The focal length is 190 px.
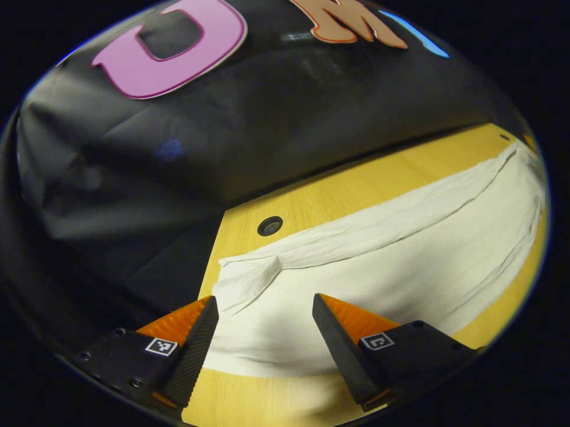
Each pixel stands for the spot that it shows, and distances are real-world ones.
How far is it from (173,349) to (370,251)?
8.19 inches

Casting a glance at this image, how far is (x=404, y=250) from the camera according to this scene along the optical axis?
6.95 inches

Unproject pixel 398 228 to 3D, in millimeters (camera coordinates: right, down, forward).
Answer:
(136, 19, 197)

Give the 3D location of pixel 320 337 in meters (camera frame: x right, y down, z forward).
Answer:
(0.038, 0.129, 0.139)

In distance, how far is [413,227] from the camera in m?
0.19

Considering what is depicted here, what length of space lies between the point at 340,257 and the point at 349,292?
0.05 metres

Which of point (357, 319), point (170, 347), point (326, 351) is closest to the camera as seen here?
point (170, 347)

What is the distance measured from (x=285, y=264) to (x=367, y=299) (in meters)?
0.12

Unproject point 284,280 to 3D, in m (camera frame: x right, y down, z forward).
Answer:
(0.001, 0.091, 0.216)

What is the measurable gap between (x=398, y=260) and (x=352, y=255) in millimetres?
54

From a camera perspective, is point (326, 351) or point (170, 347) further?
point (326, 351)

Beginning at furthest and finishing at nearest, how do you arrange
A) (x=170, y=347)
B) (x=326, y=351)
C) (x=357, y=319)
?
(x=326, y=351) > (x=357, y=319) > (x=170, y=347)

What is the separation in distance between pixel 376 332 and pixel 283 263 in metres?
0.17

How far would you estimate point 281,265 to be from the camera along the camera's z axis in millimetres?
237

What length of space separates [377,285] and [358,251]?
0.176 ft

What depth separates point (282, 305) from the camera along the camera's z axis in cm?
18.7

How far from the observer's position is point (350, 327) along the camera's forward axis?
81mm

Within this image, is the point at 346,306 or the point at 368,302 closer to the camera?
the point at 346,306

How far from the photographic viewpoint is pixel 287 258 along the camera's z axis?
0.790 feet

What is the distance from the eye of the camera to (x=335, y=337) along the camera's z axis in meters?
0.08

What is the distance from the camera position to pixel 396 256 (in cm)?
17.6

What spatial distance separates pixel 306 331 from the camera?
0.494 ft
